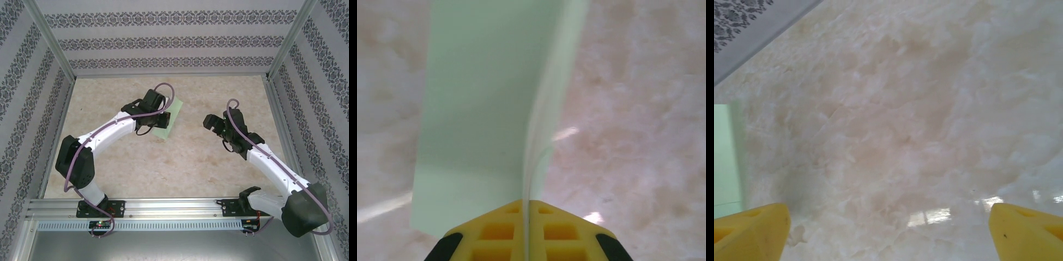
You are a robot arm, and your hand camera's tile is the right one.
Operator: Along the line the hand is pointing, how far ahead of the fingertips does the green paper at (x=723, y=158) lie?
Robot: 103 mm.
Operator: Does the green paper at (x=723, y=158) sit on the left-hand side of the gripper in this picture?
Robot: Yes.
